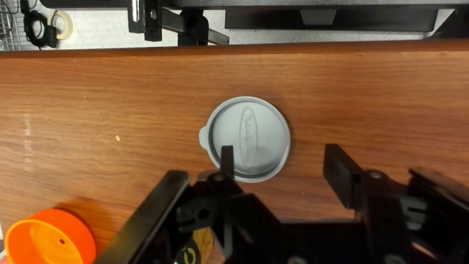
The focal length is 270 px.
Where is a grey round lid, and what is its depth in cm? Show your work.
Pixel: (246, 125)
Opposite edges: (212, 113), (284, 163)
Size in pixels = √((284 − 212)² + (163 − 113)²) = 88 px
True size ≈ 6.6 cm
Distance = focal length × true size / size in pixels = 270 × 6.6 / 88 = 20.2 cm
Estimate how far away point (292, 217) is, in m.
0.209
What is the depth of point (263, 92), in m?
0.197
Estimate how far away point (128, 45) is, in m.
1.098
